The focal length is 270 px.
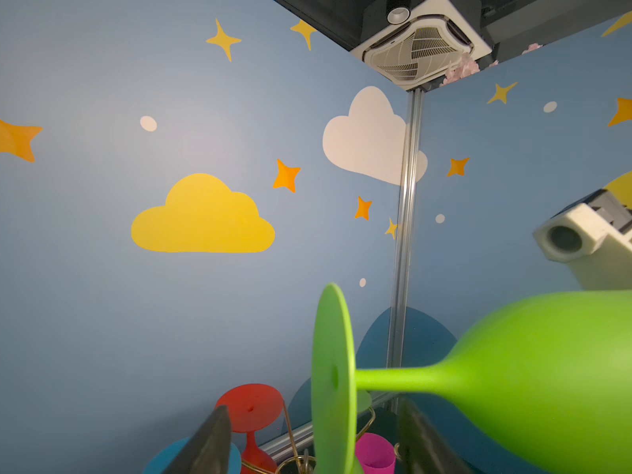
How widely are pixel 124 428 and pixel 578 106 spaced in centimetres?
101.4

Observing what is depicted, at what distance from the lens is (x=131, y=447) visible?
0.417 meters

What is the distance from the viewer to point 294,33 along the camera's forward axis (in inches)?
21.81

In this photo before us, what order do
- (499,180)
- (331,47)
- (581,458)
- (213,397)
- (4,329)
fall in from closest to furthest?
(581,458) < (4,329) < (213,397) < (331,47) < (499,180)

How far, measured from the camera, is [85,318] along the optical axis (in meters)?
0.374

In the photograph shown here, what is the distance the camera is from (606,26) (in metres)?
0.548

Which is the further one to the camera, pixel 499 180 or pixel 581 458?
pixel 499 180

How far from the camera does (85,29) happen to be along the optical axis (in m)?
0.363

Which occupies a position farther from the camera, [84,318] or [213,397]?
[213,397]

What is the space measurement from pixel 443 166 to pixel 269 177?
0.509 m

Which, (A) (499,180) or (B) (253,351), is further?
(A) (499,180)

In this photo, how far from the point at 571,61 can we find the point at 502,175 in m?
0.225

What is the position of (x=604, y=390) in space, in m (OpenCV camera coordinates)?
(0.092, 0.045, 0.082)

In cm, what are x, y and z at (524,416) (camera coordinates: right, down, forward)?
(7.3, 5.8, 8.9)

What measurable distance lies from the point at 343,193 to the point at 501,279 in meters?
0.432

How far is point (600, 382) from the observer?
3.26 inches

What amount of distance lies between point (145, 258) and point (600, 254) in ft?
1.733

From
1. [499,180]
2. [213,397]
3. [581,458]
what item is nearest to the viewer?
[581,458]

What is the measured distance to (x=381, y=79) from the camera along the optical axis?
731 millimetres

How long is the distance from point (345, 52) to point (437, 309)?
66.6 cm

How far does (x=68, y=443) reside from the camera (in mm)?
366

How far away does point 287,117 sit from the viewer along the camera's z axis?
0.558 meters

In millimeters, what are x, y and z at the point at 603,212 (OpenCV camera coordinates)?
(203, -16, 192)
